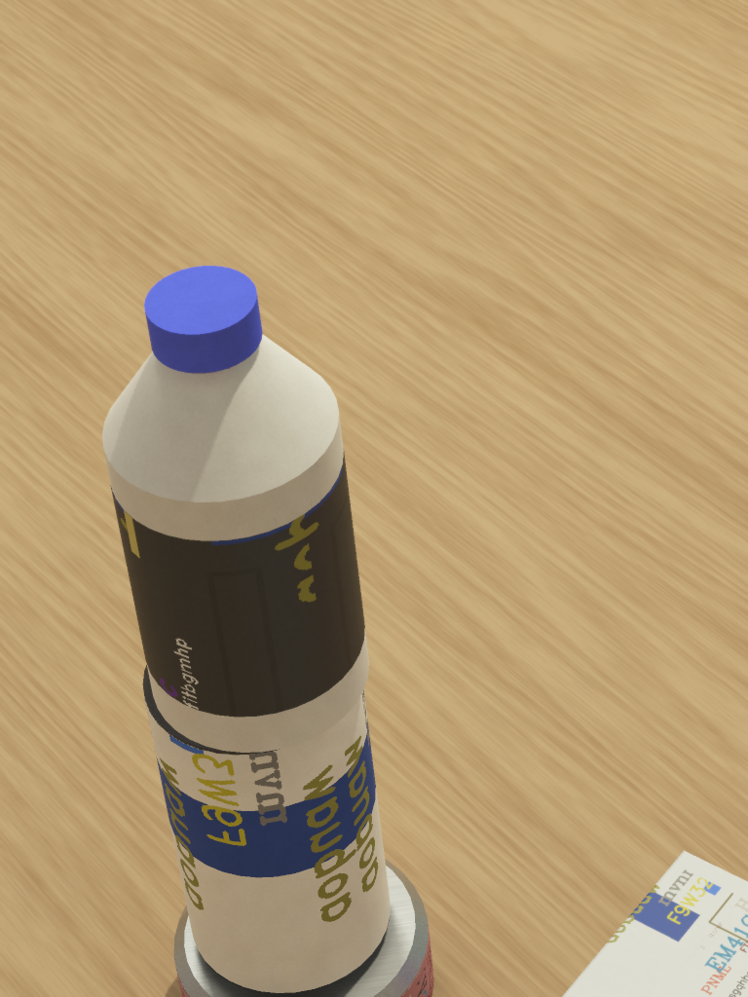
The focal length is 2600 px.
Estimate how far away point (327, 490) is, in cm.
71.0
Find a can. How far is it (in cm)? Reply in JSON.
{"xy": [278, 853], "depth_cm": 79.0}
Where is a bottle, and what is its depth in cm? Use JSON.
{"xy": [236, 523], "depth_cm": 69.6}
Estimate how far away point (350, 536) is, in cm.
73.5
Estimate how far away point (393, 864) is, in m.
0.923
